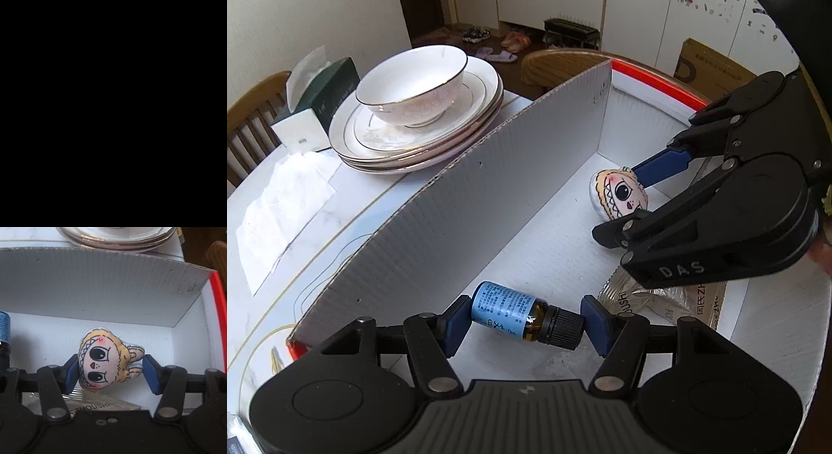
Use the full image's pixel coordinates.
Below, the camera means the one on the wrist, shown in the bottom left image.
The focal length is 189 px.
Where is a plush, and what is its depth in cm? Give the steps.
Position in the image: (107, 364)
Edge pixels: (110, 331), (112, 384)
Size in the image = sqrt((112 - 110)^2 + (384 - 331)^2) = 53 px
Real size ≈ 3.8 cm
Depth = focal length * real size / size in the image = 189 * 3.8 / 53 = 13.6 cm
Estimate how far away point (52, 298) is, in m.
0.19
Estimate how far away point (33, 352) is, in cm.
20.0
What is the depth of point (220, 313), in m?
0.12
